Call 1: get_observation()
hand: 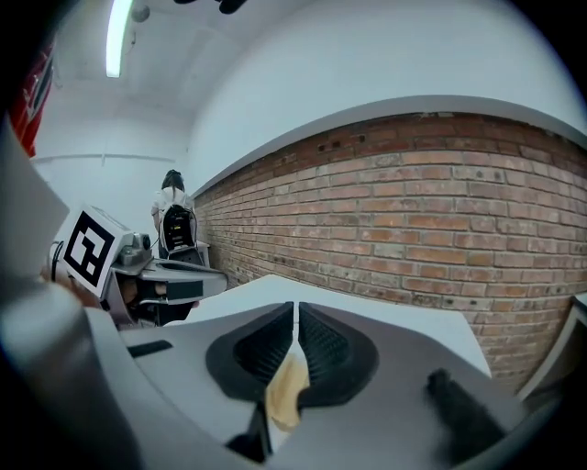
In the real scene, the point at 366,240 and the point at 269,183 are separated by 67.3 centimeters, point to point.
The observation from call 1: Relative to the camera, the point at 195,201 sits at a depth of 202.0 centimeters.
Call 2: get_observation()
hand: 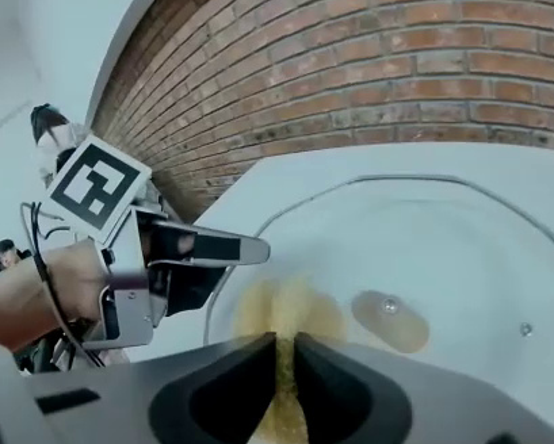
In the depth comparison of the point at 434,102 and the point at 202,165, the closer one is the point at 434,102.
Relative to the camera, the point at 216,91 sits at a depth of 71.7 centimeters.
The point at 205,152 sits 101.2 centimeters from the camera.
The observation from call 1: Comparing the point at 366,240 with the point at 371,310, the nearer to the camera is the point at 371,310.
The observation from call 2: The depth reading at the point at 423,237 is 22.6 centimeters.
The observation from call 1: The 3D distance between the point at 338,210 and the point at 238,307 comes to 55.2 centimeters.
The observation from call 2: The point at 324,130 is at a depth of 62.1 centimeters.
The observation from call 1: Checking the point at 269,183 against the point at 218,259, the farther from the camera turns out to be the point at 218,259.
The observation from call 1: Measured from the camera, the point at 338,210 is 60.0 centimeters away.
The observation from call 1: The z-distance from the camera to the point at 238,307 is 42.1 centimeters.
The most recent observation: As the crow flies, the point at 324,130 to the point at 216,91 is 45.4 centimeters.
